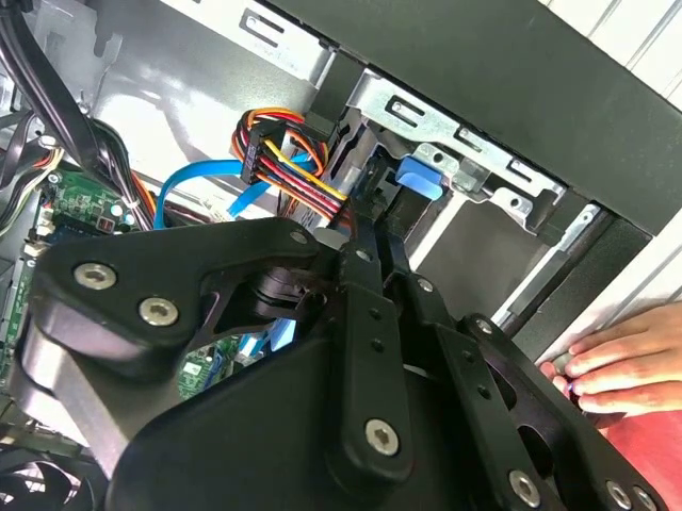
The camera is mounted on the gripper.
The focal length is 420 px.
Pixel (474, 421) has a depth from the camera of 7.7 cm.
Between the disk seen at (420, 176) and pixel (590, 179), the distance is 5.6 cm.
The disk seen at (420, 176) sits 14.6 cm from the camera.
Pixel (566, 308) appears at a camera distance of 16.4 cm.
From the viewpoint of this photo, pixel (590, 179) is 13.9 cm away.
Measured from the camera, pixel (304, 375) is 7.9 cm away.
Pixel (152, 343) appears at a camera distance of 6.6 cm.
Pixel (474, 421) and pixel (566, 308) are 10.8 cm apart.
